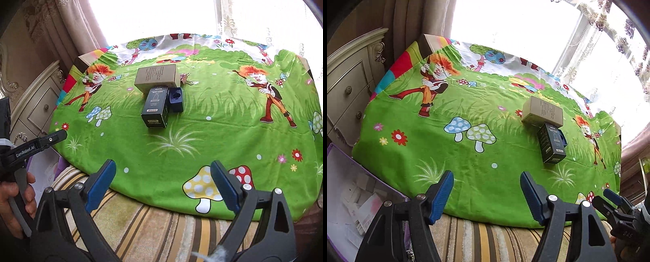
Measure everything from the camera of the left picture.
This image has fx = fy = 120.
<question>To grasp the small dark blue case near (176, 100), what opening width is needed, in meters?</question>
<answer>0.026</answer>
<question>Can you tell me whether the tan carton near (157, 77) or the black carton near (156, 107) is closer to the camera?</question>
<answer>black carton</answer>
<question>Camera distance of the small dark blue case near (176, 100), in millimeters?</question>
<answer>240</answer>
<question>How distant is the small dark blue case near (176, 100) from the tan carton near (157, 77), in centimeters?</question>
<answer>6.7</answer>
